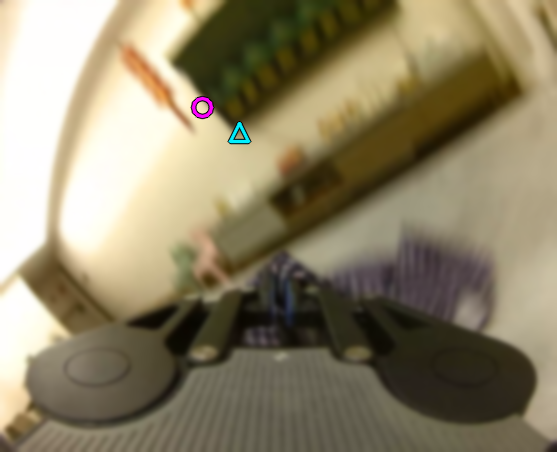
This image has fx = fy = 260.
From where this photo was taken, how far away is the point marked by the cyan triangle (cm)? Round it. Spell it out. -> One hundred seventy-one centimetres.
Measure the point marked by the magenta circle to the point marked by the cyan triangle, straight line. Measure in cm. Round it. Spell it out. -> Thirty-four centimetres.
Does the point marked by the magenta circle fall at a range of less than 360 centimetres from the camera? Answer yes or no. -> Yes.
